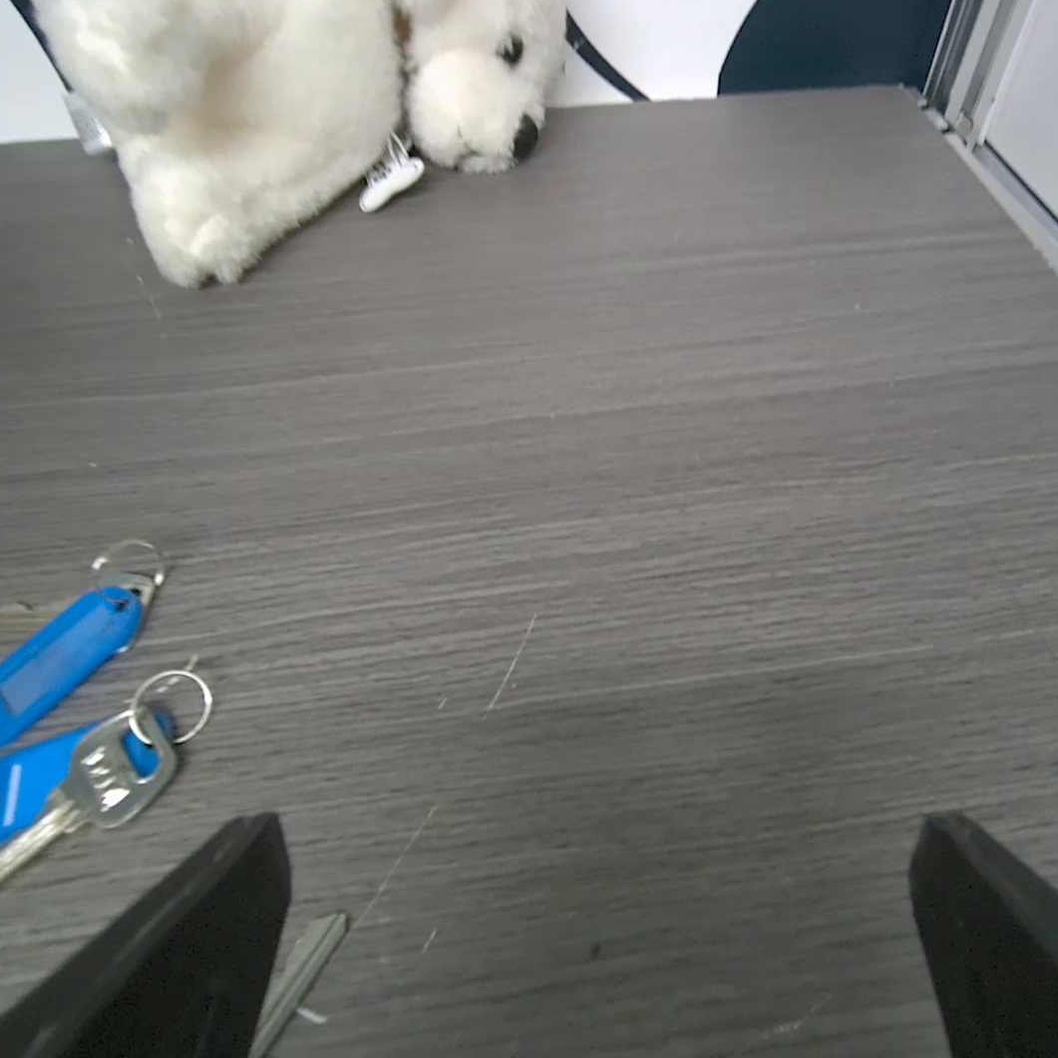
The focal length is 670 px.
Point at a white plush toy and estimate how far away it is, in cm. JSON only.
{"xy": [270, 21], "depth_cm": 26.0}
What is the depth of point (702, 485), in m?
0.23
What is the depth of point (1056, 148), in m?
0.38
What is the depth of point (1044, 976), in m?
0.07
